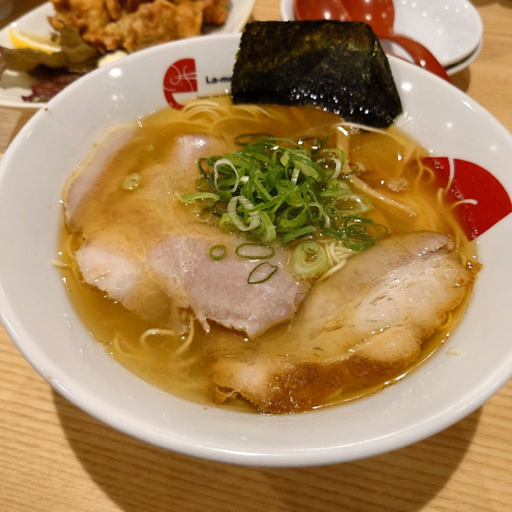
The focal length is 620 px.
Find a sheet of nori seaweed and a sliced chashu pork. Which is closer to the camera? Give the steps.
Sheet of nori seaweed: pixel (317, 69), depth ~ 28.6 cm
Sliced chashu pork: pixel (353, 326), depth ~ 23.6 cm
Depths: 23.6 < 28.6
Answer: sliced chashu pork
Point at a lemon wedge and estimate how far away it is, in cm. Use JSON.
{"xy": [32, 41], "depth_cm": 36.0}
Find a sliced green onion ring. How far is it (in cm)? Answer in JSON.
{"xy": [255, 255], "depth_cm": 24.8}
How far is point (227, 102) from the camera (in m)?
0.304
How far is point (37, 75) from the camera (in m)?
0.347
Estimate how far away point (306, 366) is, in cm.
22.6
